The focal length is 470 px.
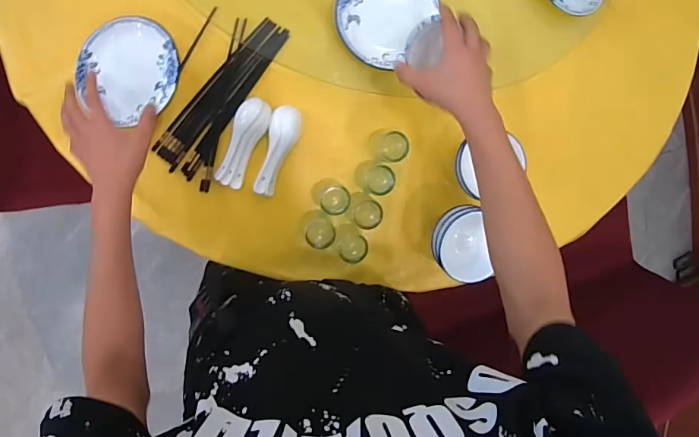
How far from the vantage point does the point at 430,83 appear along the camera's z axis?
0.534 m

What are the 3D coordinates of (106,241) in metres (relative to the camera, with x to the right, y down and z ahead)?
(-0.264, 0.030, 0.465)

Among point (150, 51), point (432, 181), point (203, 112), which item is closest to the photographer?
point (150, 51)

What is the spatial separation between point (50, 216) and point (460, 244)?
136.4cm

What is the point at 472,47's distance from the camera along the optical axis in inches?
21.02

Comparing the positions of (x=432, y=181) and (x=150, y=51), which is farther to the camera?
(x=432, y=181)

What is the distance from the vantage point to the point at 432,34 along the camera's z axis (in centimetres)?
59.2

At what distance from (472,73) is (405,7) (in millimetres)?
198

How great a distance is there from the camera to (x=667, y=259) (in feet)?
5.379

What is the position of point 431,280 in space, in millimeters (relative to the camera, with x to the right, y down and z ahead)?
(133, 102, 752)

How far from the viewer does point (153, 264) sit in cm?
137.1

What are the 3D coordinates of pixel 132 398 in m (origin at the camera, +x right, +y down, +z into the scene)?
(-0.217, 0.190, 0.419)

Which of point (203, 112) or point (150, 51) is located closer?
point (150, 51)

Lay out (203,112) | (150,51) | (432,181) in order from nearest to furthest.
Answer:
(150,51), (203,112), (432,181)

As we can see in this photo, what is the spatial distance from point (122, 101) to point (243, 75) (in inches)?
7.15

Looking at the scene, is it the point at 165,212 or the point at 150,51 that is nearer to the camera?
the point at 150,51

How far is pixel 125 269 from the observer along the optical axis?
48.1cm

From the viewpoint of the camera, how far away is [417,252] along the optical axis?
735 millimetres

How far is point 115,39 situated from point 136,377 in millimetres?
456

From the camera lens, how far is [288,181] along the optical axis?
68.9 cm

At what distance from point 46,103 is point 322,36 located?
458mm

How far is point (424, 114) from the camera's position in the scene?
2.333 ft

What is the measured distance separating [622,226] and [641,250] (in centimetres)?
67.2
